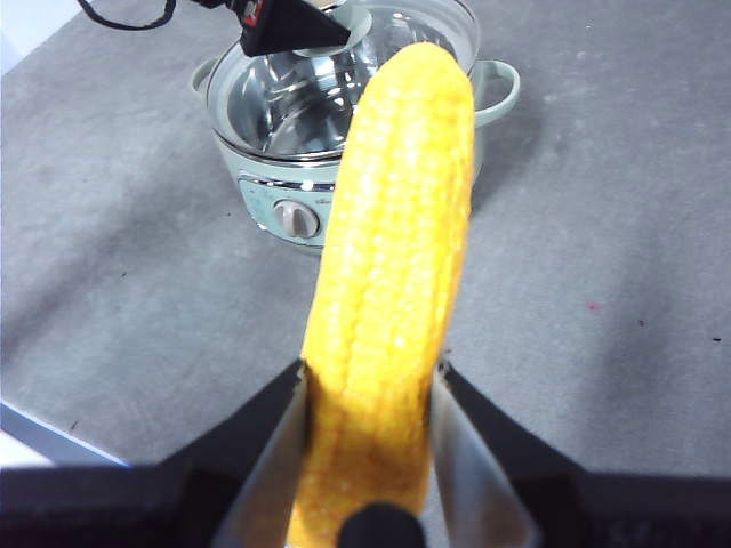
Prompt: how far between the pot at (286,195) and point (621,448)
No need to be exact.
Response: It's about 31 cm.

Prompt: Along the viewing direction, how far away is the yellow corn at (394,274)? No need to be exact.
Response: About 12 cm from the camera.

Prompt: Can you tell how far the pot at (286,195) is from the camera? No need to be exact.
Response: I'd say 41 cm.

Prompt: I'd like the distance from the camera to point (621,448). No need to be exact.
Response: Somewhere near 36 cm.

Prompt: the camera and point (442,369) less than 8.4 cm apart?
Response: no

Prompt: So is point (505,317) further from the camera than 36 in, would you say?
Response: no

